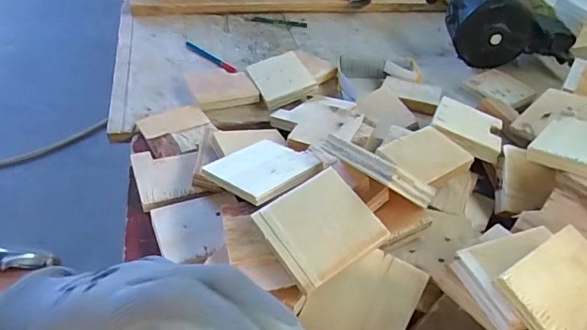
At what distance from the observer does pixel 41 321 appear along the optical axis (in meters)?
0.213

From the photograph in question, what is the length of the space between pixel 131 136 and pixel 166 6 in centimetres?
35.0

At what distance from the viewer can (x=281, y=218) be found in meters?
0.394

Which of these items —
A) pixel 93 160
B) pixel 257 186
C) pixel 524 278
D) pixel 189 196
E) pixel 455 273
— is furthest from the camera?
pixel 93 160

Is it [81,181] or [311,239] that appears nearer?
[311,239]

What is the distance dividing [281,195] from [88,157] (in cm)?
124.1

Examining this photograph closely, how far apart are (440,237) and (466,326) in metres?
0.100

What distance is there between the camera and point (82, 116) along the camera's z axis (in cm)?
150.2

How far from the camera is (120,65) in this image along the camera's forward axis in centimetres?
70.0

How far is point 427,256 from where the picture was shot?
0.443m

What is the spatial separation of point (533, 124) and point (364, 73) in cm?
27.5

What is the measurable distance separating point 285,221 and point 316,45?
0.493 meters

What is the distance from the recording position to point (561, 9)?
900 millimetres

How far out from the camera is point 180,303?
0.183 m

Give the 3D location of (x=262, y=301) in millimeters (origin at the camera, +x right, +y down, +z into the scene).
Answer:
(-14, 61, 200)

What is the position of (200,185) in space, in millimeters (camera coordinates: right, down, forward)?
(-102, 23, 496)

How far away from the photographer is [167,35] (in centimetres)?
77.0

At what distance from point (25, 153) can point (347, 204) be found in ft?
4.679

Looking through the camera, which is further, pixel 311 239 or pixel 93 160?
pixel 93 160

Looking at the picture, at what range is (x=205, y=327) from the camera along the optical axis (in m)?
0.175

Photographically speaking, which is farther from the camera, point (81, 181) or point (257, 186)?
point (81, 181)

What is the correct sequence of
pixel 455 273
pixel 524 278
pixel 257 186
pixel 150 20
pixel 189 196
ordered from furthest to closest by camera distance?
pixel 150 20 > pixel 189 196 > pixel 257 186 > pixel 455 273 > pixel 524 278

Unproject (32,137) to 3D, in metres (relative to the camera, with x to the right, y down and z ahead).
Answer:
(-0.900, -0.095, 1.545)
